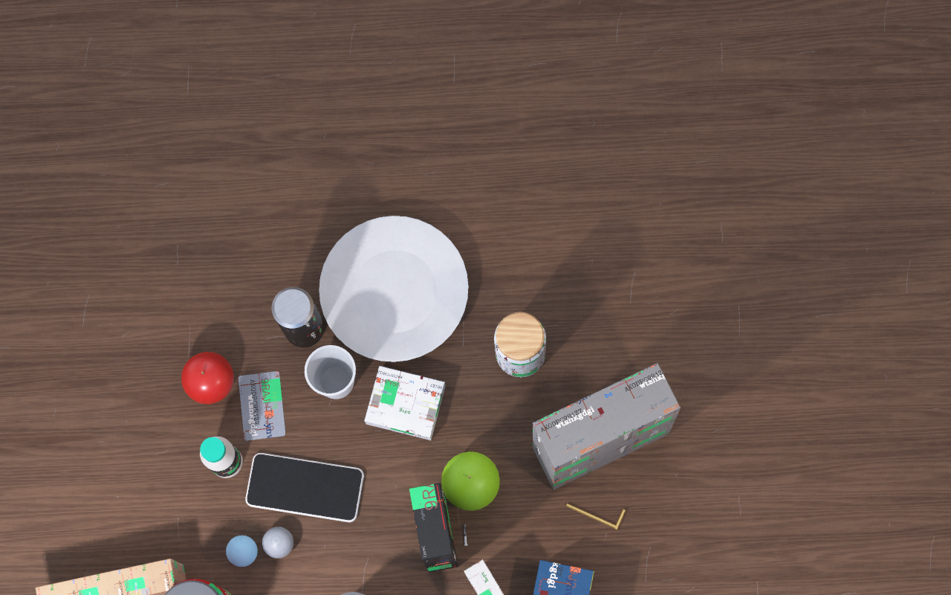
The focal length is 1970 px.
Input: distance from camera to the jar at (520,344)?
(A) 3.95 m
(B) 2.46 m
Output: B
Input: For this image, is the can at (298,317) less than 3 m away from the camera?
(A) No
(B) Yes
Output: B
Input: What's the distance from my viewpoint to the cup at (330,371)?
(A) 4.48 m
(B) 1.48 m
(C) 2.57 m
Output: C
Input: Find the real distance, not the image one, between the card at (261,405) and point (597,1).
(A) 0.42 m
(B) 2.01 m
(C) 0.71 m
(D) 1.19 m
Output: C
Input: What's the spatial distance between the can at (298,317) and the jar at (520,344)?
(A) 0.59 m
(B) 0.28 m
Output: B
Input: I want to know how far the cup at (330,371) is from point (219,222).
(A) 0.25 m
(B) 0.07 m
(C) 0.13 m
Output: A
